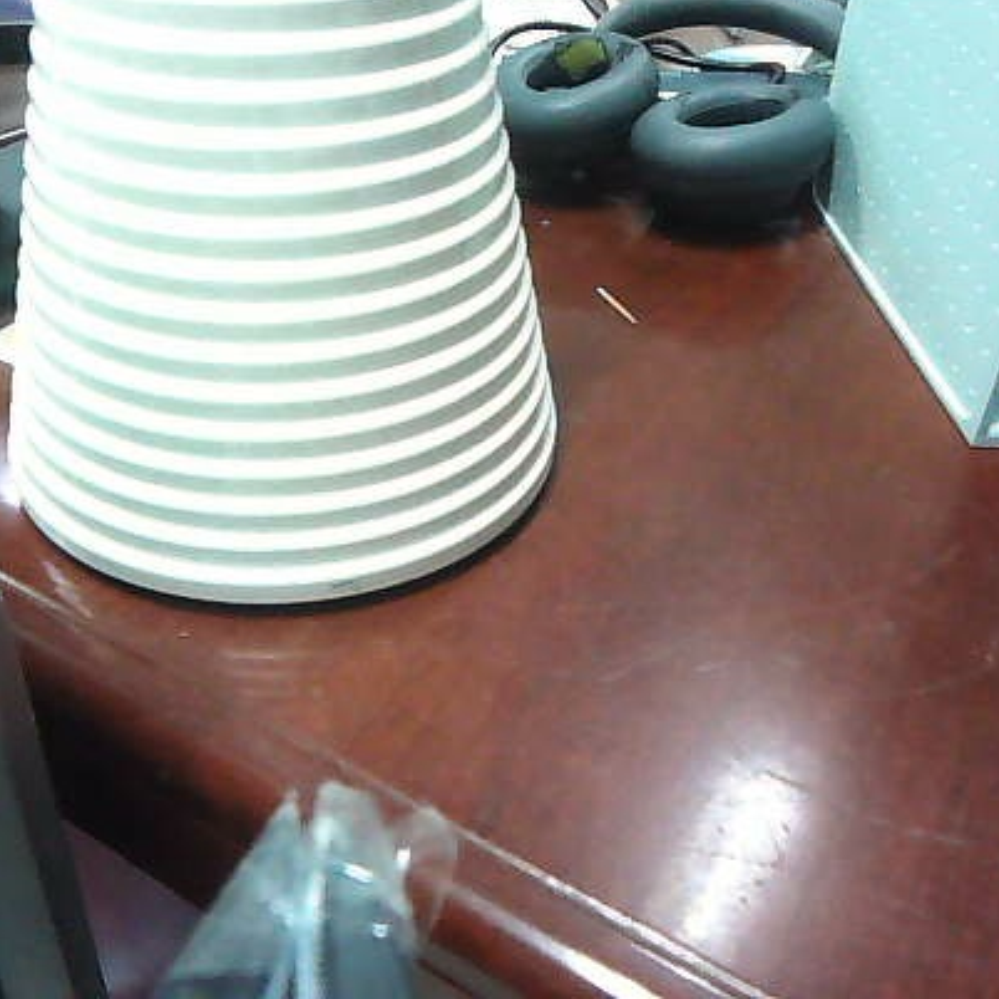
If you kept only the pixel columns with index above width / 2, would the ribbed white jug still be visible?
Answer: No.
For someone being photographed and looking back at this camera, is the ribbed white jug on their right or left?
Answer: Right.
